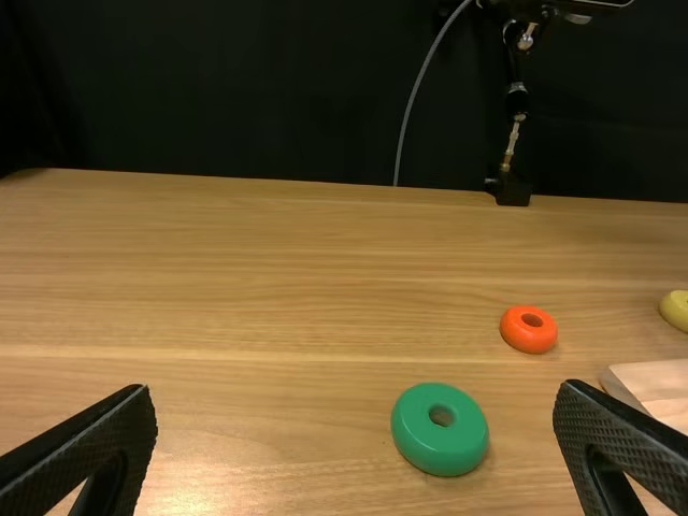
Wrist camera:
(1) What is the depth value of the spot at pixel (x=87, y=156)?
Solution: approx. 67.6 centimeters
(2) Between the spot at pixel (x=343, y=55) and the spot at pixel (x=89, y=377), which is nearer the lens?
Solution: the spot at pixel (x=89, y=377)
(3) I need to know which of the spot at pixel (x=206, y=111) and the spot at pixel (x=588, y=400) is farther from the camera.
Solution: the spot at pixel (x=206, y=111)
